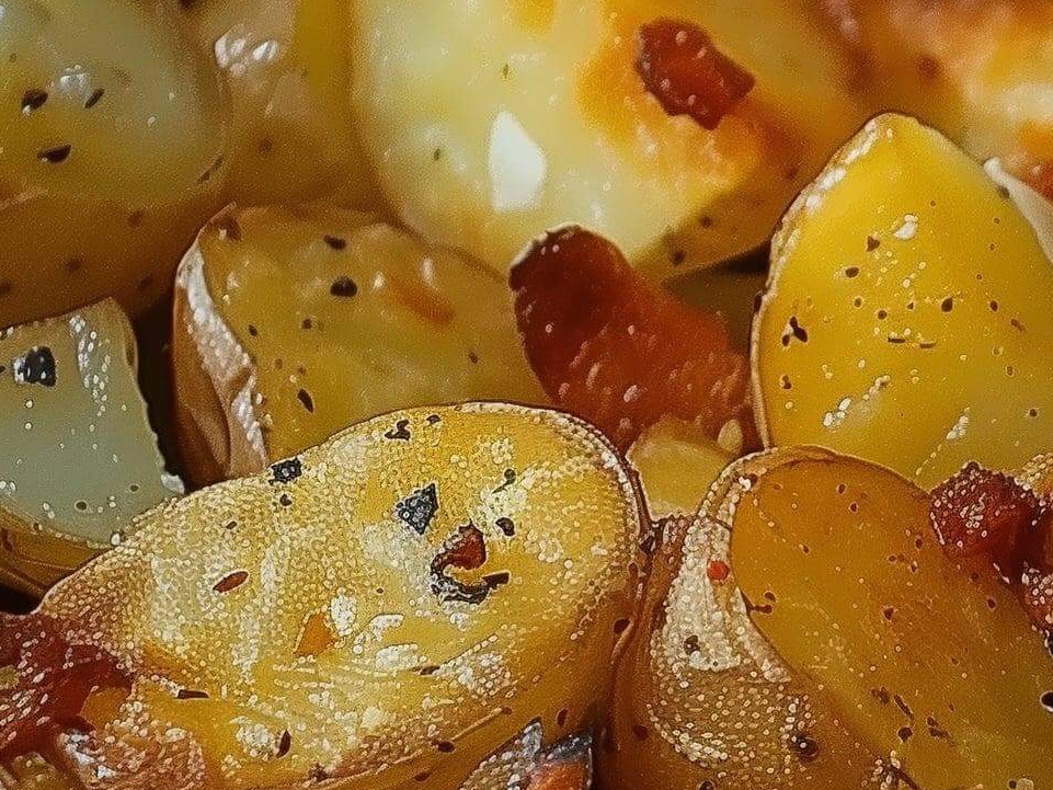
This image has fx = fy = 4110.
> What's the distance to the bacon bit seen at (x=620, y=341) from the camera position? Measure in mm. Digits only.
309
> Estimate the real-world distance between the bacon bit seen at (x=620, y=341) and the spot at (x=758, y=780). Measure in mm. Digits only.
46
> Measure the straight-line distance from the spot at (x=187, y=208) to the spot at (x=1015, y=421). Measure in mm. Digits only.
67
